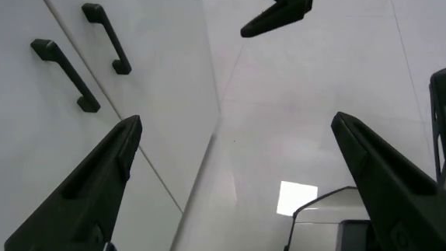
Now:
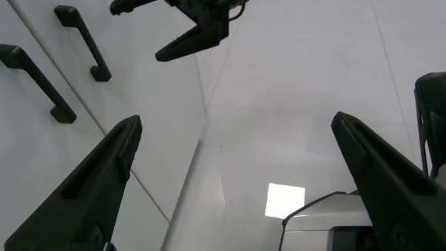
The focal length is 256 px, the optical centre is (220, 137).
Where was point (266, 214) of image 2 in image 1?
[278, 211]
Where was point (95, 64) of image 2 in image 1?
[117, 58]
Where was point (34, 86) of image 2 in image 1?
[63, 77]
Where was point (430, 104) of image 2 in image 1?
[444, 99]
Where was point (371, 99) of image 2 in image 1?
[386, 97]
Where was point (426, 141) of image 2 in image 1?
[439, 136]
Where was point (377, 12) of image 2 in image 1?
[395, 8]
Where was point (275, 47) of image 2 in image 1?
[289, 44]
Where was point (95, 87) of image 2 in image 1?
[116, 79]
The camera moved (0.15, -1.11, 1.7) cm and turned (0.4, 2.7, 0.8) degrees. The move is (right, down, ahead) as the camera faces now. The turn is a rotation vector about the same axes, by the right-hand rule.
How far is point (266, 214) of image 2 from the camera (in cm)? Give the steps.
Same point in image 1: (278, 211)
Lens distortion: small
Corrected for the turn = (278, 211) rotated by (-0.4, -2.7, -0.8) degrees = (267, 211)
Disparity in y = 211 - 214 = -3 px, too small to triangulate
Estimated depth ≈ 80.7 cm
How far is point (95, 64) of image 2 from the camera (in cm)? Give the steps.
Same point in image 1: (117, 58)
Lens distortion: small
Corrected for the turn = (117, 58) rotated by (-0.4, -2.7, -0.8) degrees = (102, 60)
Disparity in x = 102 - 95 = 7 px, too small to triangulate
Estimated depth ≈ 36.9 cm
